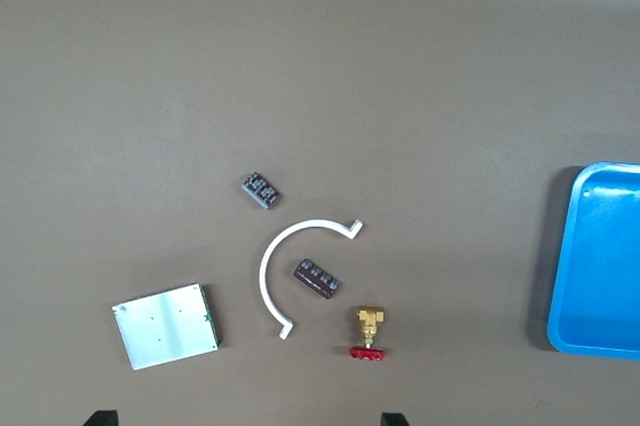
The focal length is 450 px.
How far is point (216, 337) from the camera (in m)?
0.637
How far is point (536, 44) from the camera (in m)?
0.590
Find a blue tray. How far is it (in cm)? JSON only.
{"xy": [595, 305], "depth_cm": 63.1}
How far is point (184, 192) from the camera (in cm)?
63.3
